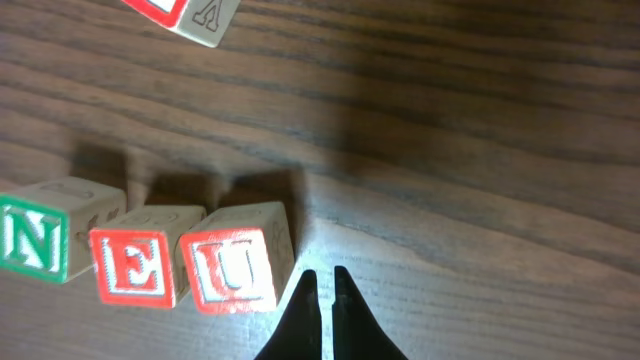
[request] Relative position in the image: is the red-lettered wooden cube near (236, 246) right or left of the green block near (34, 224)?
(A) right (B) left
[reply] (A)
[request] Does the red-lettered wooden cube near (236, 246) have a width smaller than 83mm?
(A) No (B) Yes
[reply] (B)
